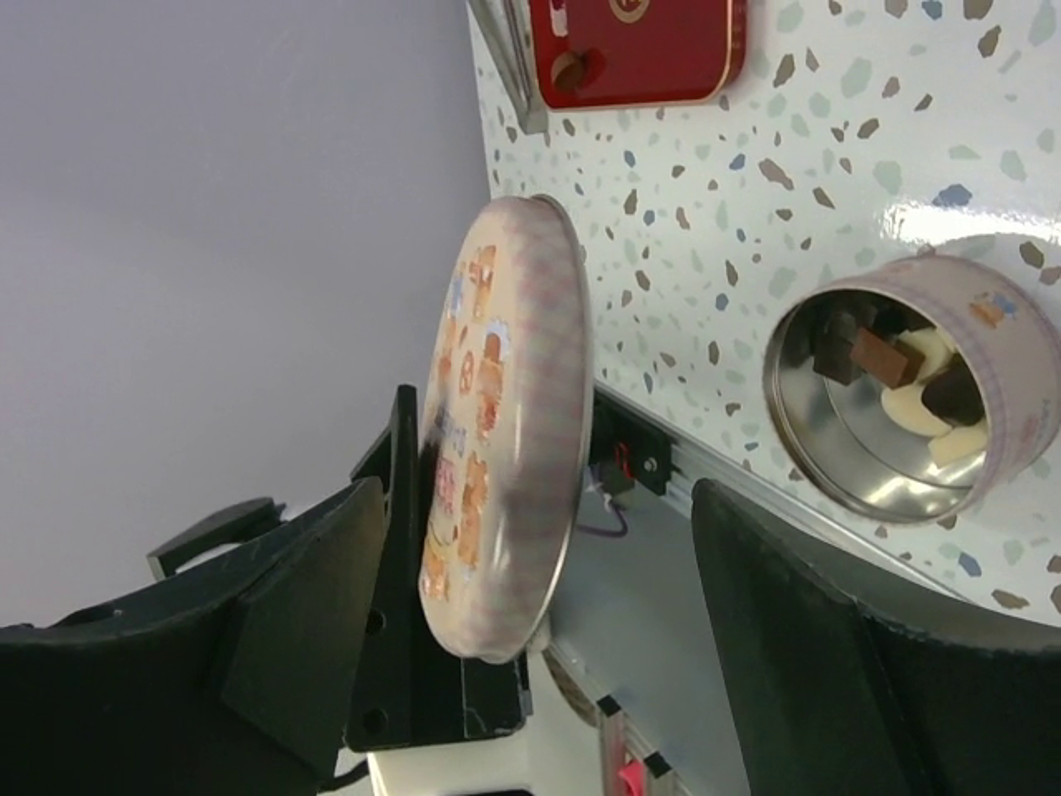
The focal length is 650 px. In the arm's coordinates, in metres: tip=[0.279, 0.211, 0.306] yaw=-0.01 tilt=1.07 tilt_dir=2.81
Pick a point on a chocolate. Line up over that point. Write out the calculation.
Chocolate: pixel (889, 364)
Going straight down, the gripper lands at: (537, 486)
Error right in the image ~ -0.069 m (measured parallel to the ground, though from here the point appears right of the landing spot)
Error up in the image ~ -0.079 m (measured parallel to the ground, though from here the point appears above the landing spot)
Image right, in the arm's axes = (cos(yaw), sin(yaw)) = (cos(-0.01), sin(-0.01)) = (1.000, -0.010)
Image up, in the arm's axes = (-sin(yaw), cos(yaw)) = (0.010, 1.000)
Move = error right * image right + error up * image up = -0.069 * (1.000, -0.010) + (-0.079) * (0.010, 1.000) = (-0.070, -0.078) m
New position = tip + move = (0.279, 0.211) + (-0.070, -0.078) = (0.209, 0.133) m
Distance to move = sqrt((-0.070)**2 + (-0.078)**2) = 0.105 m
Lined up already (within 0.02 m)? 0.105 >= 0.02, so no
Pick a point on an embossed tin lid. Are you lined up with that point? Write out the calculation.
Embossed tin lid: pixel (509, 388)
Going straight down, the gripper lands at: (537, 486)
Error right in the image ~ -0.009 m
Error up in the image ~ 0.022 m
Image right, in the arm's axes = (cos(yaw), sin(yaw)) = (cos(-0.01), sin(-0.01)) = (1.000, -0.010)
Image up, in the arm's axes = (-sin(yaw), cos(yaw)) = (0.010, 1.000)
Move = error right * image right + error up * image up = -0.009 * (1.000, -0.010) + 0.022 * (0.010, 1.000) = (-0.009, 0.022) m
New position = tip + move = (0.279, 0.211) + (-0.009, 0.022) = (0.270, 0.233) m
Distance to move = sqrt((-0.009)**2 + 0.022**2) = 0.024 m
Lined up (within 0.02 m)? 0.024 >= 0.02, so no
